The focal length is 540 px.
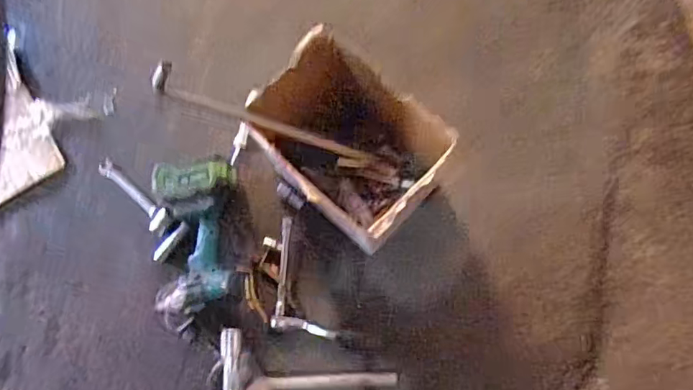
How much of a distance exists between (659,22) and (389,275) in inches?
29.75

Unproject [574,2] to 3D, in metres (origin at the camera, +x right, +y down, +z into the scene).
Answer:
(0.466, -0.393, 1.101)

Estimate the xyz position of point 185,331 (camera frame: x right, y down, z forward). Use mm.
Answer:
(-290, 245, 969)

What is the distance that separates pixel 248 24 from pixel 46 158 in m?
0.508

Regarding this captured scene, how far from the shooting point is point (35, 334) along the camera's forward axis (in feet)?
3.408

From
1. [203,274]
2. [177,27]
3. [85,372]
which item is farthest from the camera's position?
[177,27]

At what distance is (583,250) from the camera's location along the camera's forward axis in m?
1.056

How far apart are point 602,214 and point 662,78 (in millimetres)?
300

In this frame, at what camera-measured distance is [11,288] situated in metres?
1.048

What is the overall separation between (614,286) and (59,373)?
1.074 meters

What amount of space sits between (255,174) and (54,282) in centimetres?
45.4

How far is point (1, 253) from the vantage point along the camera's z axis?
1.059 metres

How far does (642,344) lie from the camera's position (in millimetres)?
1032

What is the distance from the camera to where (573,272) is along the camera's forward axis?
1.055 m

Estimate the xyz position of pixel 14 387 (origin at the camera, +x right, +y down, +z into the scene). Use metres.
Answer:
(-0.628, 0.363, 1.018)

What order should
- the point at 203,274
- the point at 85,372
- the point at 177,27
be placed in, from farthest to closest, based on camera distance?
the point at 177,27 > the point at 85,372 > the point at 203,274

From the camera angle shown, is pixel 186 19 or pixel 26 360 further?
pixel 186 19

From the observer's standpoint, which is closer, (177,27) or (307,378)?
(307,378)

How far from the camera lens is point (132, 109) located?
1.070 m

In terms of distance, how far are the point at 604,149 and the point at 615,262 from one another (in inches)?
8.65

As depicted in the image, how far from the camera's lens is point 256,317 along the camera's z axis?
0.964 metres

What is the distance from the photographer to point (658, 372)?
1.034 metres

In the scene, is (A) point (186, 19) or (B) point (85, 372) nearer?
(B) point (85, 372)
